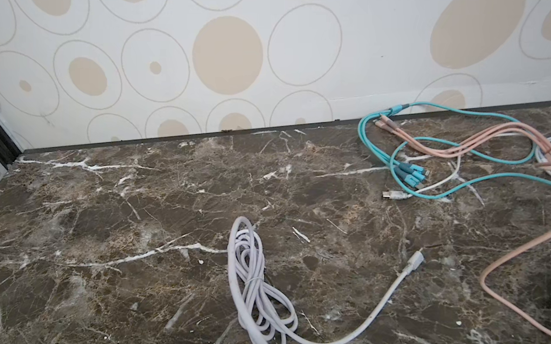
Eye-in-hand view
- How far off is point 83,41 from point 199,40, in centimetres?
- About 17.1 centimetres.
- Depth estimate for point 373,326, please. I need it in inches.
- About 10.8 inches.
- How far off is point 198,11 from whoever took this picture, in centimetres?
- About 40.9 centimetres.
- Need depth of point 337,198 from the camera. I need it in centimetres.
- About 38.2 centimetres.
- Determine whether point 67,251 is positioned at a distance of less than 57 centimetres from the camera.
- Yep.
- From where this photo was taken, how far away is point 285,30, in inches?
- About 17.3 inches.
